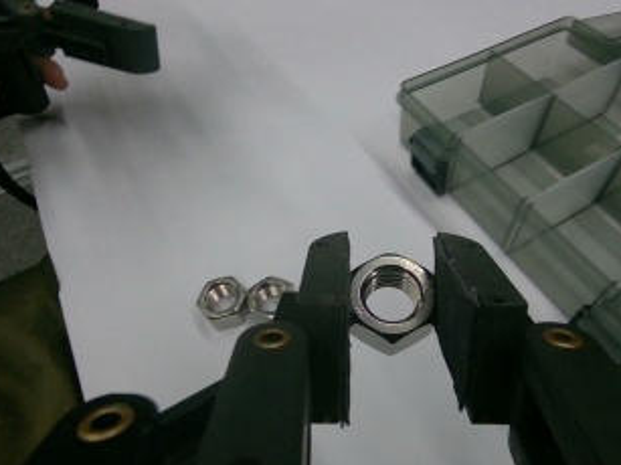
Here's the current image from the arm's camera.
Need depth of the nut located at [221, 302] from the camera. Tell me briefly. In camera coordinates, the nut located at [221, 302] has a depth of 204 millimetres.
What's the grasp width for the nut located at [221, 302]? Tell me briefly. The nut located at [221, 302] has a width of 23 millimetres.
